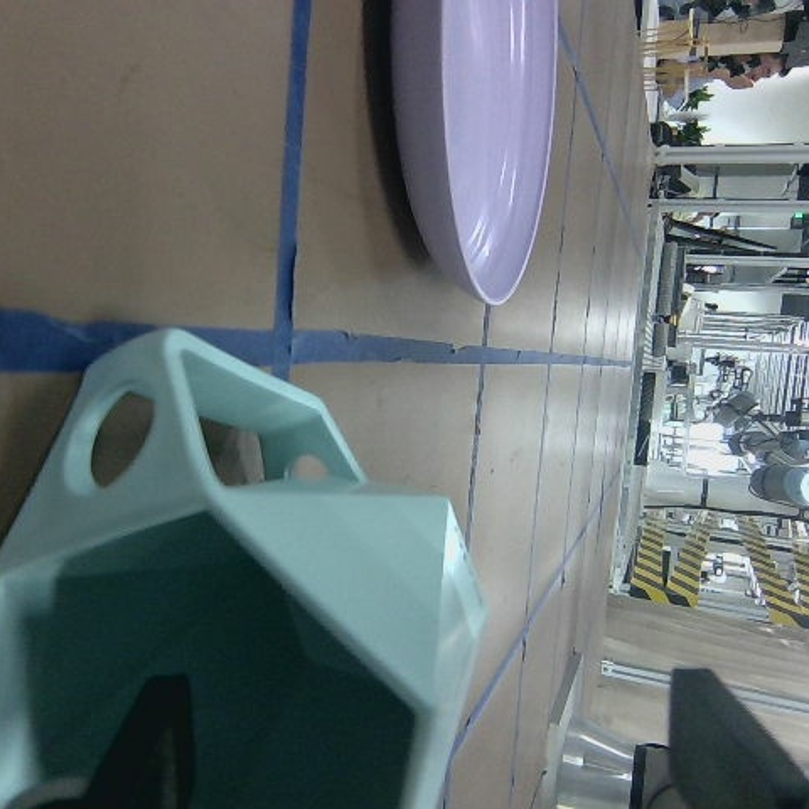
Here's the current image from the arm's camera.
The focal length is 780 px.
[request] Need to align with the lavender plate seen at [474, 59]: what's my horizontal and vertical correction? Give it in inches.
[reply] 1.4 right, then 7.7 up
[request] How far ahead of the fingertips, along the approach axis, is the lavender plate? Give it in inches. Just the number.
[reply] 9.0
